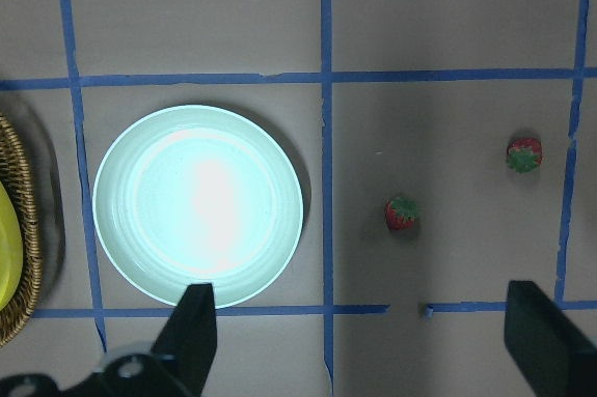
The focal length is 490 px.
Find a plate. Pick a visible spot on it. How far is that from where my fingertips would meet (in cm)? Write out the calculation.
Where the fingertips would meet: pixel (359, 296), depth: about 15.9 cm
Plate: pixel (197, 200), depth: about 47.3 cm
Forward = object depth - fingertip depth = 47.3 - 15.9 = 31.4 cm
Right of the fingertips: about -13.5 cm
Down from the fingertips: about -1.7 cm
Straight-line distance = sqrt(forward^2 + right^2 + down^2) = sqrt(31.4^2 + (-13.5)^2 + (-1.7)^2) = 34.2 cm
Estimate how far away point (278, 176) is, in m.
0.46
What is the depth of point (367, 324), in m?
0.51
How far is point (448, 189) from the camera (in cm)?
48.0
